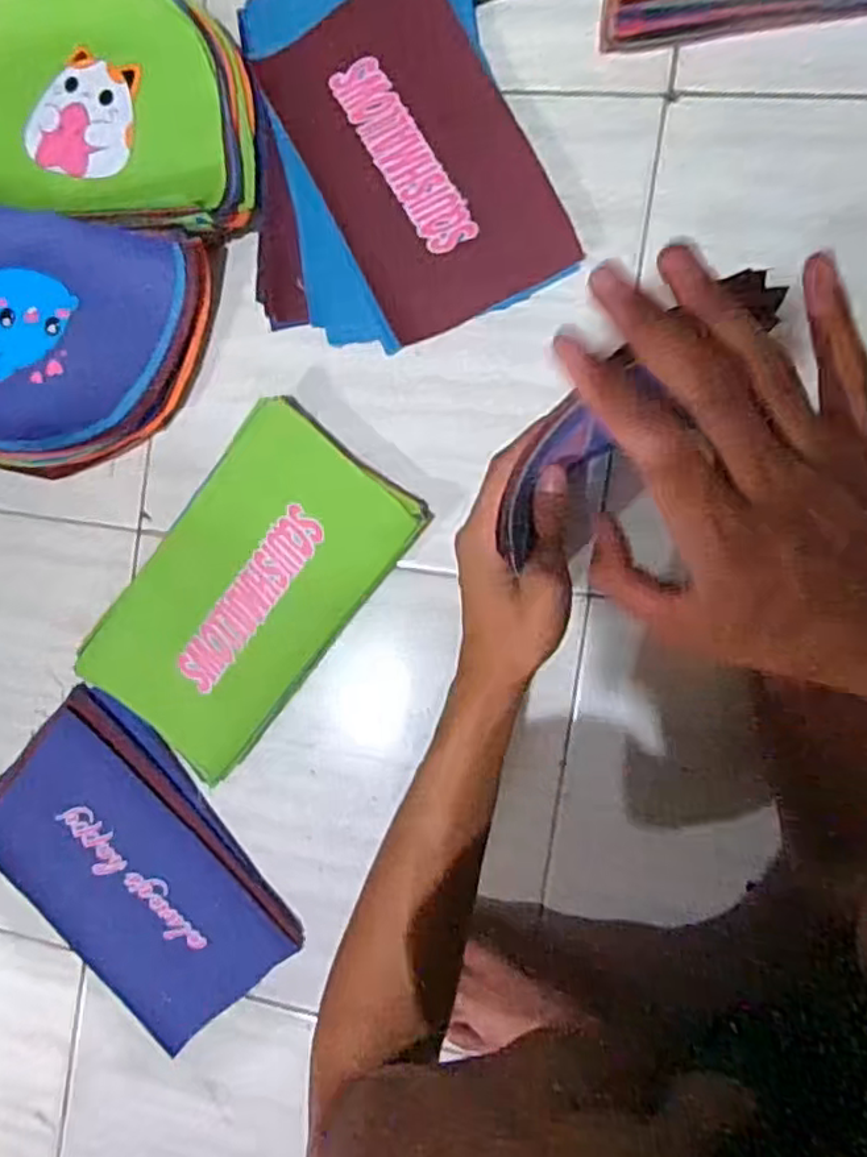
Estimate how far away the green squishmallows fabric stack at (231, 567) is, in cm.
64.5
